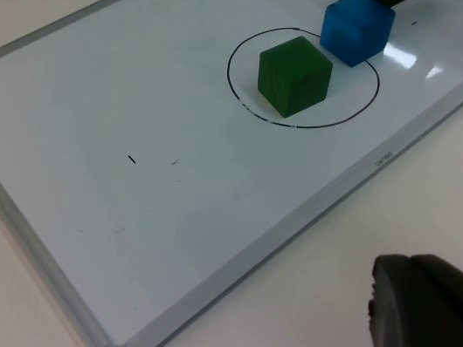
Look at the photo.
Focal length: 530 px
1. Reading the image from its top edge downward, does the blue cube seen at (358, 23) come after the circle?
No
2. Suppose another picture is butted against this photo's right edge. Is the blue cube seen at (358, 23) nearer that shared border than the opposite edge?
Yes
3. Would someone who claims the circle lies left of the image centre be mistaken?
Yes
